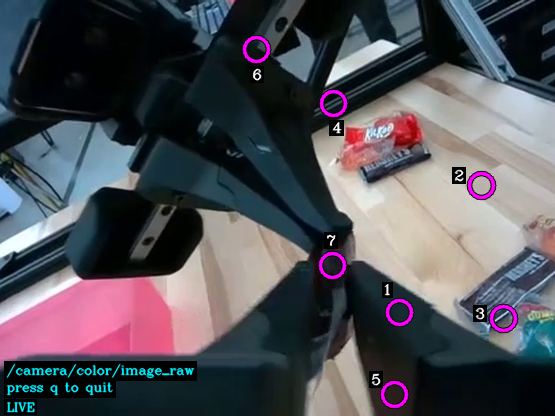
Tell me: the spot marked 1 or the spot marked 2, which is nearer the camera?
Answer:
the spot marked 1
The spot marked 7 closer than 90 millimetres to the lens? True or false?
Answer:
false
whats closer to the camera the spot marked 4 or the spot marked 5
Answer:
the spot marked 5
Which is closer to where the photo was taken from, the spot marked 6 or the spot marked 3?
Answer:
the spot marked 6
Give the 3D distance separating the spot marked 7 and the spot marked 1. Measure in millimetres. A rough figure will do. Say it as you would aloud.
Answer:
forty-seven millimetres
